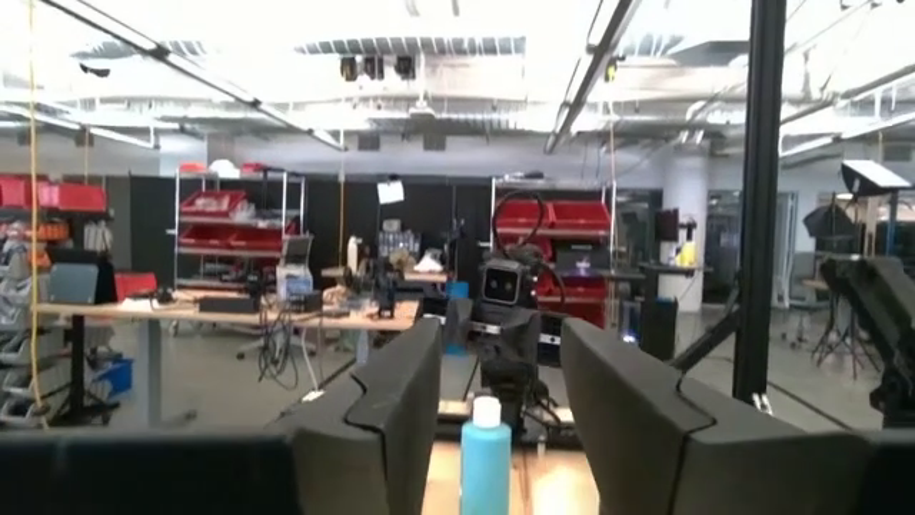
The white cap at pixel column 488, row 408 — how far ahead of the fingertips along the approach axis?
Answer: Approximately 11.4 inches
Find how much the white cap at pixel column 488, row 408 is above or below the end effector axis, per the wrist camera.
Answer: 9.5 inches down
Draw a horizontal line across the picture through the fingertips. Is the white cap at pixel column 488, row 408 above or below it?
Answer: Below
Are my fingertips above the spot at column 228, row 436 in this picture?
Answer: Yes
